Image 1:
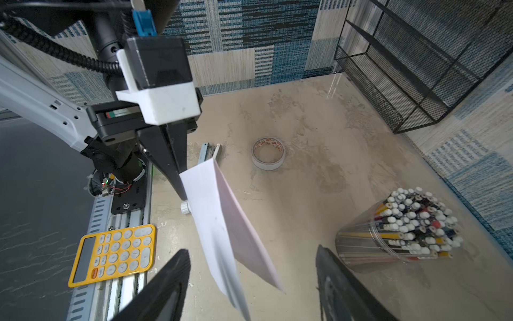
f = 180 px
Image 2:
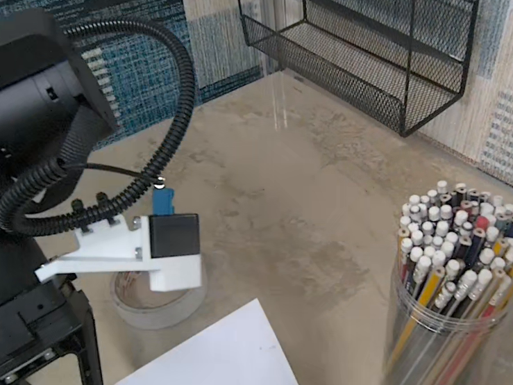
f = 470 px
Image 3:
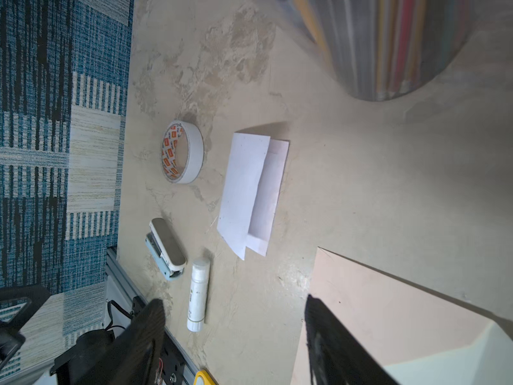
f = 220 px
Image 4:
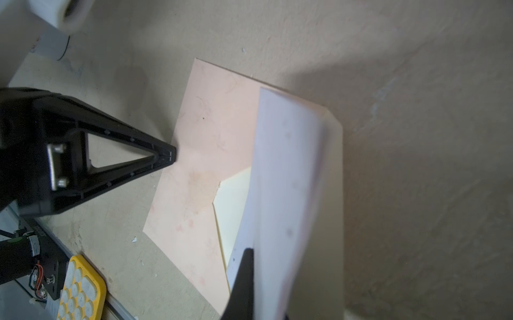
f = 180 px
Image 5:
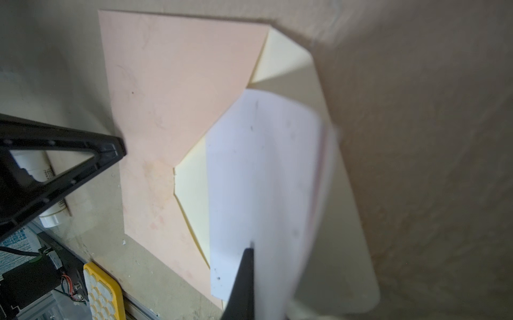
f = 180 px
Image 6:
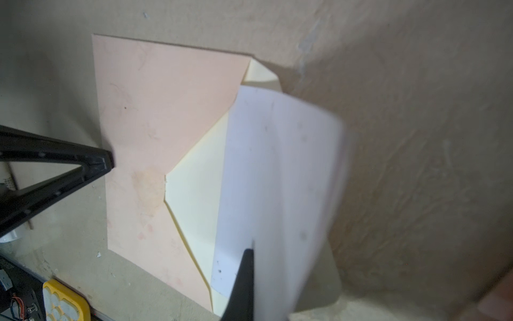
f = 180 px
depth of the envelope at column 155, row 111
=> The depth is 11.0 centimeters.
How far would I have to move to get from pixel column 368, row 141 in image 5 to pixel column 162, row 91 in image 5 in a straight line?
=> approx 9.9 centimeters
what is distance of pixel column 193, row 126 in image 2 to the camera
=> It's about 74.2 centimeters away.
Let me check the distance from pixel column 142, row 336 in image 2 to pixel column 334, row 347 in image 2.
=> About 18.4 centimeters, straight-line.
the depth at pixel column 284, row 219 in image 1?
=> Estimated at 40.8 centimeters.
